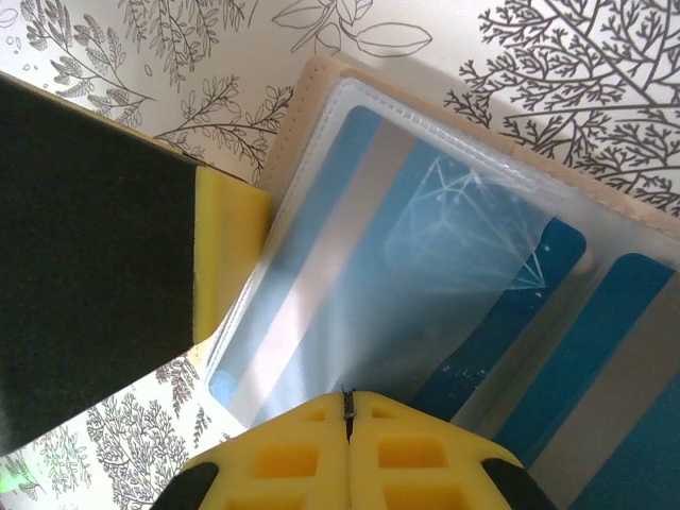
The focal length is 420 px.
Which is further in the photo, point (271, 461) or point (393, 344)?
point (393, 344)

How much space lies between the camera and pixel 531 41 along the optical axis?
87 mm

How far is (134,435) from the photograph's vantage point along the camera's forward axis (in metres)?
0.167

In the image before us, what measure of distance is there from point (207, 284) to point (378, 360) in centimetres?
4.1

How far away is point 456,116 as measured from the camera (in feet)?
0.314

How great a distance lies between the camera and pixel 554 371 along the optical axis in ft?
0.256

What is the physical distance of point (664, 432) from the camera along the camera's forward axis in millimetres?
73

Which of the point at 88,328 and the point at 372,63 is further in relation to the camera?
the point at 372,63

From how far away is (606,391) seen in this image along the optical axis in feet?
0.247

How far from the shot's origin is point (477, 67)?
0.304 feet

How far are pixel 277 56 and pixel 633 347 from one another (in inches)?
4.45

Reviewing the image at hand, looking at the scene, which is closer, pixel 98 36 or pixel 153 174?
pixel 153 174

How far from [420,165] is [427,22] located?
4.0cm

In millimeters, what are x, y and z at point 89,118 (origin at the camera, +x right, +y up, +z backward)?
(-36, 19, -58)

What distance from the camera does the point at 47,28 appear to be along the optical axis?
0.183 metres

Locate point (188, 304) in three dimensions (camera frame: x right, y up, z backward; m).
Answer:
(-0.029, -0.009, -0.077)

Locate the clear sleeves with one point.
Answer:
[425,213]
